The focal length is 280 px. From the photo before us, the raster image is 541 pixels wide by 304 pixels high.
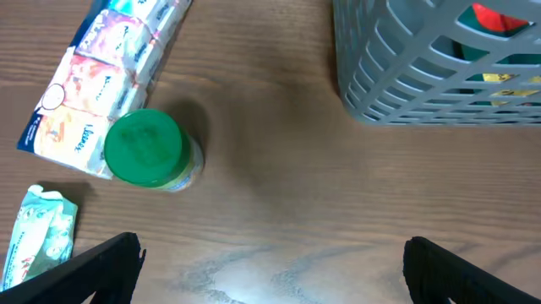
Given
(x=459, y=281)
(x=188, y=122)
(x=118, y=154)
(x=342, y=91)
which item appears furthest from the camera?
(x=188, y=122)

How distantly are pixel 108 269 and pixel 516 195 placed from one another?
399 millimetres

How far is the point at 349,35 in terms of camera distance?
23.6 centimetres

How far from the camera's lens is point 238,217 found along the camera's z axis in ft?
0.98

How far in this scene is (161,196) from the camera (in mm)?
303

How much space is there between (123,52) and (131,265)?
0.26 meters

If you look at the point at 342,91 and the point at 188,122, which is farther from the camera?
the point at 188,122

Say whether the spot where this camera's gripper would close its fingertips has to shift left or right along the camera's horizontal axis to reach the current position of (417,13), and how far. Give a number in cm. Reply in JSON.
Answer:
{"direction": "right", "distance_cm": 7.3}

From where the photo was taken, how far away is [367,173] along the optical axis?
31.2cm

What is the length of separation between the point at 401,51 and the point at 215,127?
8.57 inches

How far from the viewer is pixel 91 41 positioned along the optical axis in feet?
0.90

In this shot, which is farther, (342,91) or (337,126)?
(337,126)

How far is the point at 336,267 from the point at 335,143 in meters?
0.14

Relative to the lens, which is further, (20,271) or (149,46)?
(149,46)

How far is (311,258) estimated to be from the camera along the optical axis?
0.959ft

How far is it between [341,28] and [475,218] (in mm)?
255

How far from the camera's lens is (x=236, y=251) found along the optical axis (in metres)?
0.29

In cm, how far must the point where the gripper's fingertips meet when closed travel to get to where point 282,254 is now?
21.2

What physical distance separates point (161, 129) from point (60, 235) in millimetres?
158

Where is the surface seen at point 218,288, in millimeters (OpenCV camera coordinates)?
(-57, 141, 285)

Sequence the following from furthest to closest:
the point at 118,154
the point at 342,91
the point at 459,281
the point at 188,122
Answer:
the point at 188,122
the point at 342,91
the point at 118,154
the point at 459,281

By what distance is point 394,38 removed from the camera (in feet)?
0.52

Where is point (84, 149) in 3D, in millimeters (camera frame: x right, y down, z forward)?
(-177, -3, 256)

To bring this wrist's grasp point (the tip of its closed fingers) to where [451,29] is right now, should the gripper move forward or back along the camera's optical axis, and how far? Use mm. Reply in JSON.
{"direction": "forward", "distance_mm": 27}

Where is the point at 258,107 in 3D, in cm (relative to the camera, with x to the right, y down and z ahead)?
(-1.8, -5.4, 32.7)

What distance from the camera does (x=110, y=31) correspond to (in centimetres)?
27.6

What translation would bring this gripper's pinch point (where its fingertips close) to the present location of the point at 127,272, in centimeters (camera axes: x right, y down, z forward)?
(-4.6, 0.5, -0.7)
